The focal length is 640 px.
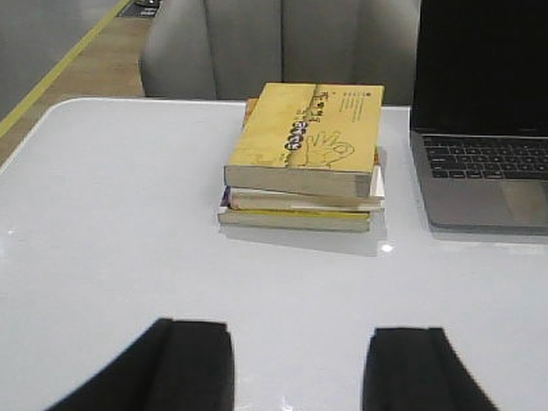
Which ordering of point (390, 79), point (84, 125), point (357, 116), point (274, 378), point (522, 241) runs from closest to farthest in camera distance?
1. point (274, 378)
2. point (522, 241)
3. point (357, 116)
4. point (84, 125)
5. point (390, 79)

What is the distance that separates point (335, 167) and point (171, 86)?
51.8cm

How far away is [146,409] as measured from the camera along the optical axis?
8.9 cm

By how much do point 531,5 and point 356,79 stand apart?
0.422m

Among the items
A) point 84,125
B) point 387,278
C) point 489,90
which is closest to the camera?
point 387,278

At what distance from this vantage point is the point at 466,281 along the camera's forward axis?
0.579m

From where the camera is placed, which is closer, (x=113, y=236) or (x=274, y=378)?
(x=274, y=378)

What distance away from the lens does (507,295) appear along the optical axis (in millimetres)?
562

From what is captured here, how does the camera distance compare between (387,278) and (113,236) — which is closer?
(387,278)

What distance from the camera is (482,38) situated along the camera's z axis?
0.761 meters

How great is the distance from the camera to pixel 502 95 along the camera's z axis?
2.583ft

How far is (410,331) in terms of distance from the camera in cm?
11.1

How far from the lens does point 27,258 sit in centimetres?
61.3

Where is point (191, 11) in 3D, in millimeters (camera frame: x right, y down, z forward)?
(-134, -318, 1076)

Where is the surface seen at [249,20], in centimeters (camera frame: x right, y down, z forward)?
(-4.1, -31.7, 111.9)

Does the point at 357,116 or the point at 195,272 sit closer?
the point at 195,272

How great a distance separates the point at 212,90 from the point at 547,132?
0.567 metres

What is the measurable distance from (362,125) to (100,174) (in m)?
0.300

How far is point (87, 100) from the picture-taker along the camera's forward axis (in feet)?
2.978

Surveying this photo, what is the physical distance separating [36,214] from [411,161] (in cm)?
42.1

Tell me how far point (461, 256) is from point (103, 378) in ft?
1.829

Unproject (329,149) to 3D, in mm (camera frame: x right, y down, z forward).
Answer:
(56, -56, 649)

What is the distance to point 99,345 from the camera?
51.9 centimetres
